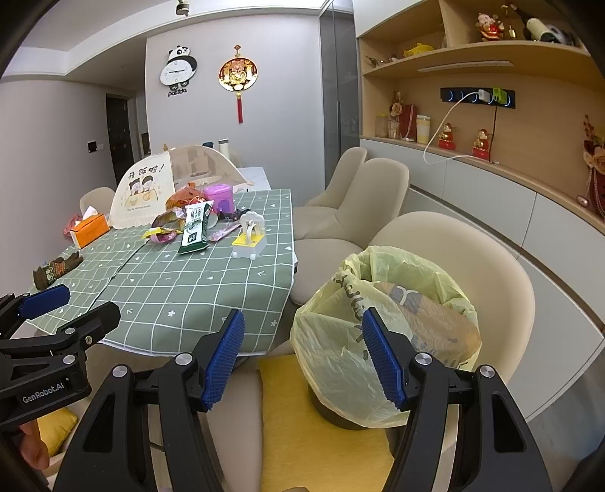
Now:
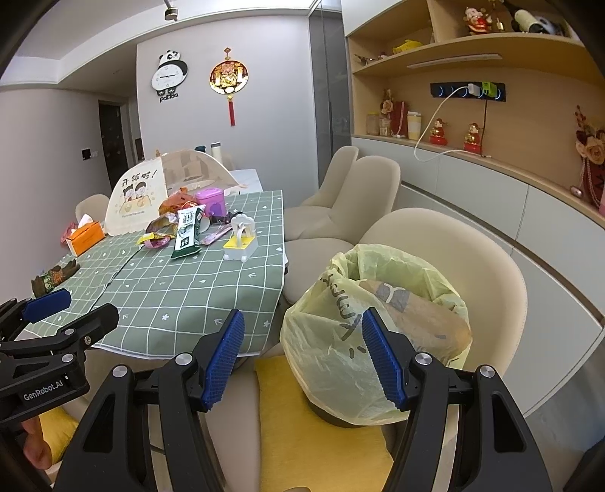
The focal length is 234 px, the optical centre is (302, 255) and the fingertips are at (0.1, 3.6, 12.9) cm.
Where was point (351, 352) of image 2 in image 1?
[365, 354]
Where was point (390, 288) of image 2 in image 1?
[403, 290]
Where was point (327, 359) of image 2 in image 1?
[340, 360]
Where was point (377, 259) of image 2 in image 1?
[389, 262]
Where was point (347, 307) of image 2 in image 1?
[363, 308]
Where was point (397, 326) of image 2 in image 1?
[411, 328]
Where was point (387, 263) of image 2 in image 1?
[399, 265]
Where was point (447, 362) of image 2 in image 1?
[457, 365]
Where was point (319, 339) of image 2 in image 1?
[331, 340]
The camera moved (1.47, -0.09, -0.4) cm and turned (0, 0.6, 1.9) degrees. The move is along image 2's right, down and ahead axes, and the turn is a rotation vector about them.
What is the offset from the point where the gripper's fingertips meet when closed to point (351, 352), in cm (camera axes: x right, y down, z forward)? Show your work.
Same point in image 1: (365, 354)
Lens distortion: too large to triangulate
Estimated depth ≈ 22.4 cm
Right of the camera ≈ 5.0 cm
Down from the camera ≈ 10.1 cm
Offset = (right, down, depth) - fingertips = (5.0, 10.1, 22.4) - (0.1, 3.6, 12.9) = (4.9, 6.5, 9.5) cm
Would closing now pinch that exact spot? no
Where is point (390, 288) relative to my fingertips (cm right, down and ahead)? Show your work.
Same point in image 1: (403, 290)
Lens distortion: too large to triangulate
Estimated depth ≈ 28.0 cm
Right of the camera ≈ 11.1 cm
Down from the camera ≈ 4.2 cm
Offset = (right, down, depth) - fingertips = (11.1, 4.2, 28.0) - (0.1, 3.6, 12.9) = (11.0, 0.6, 15.1) cm
Would closing now pinch that exact spot? no
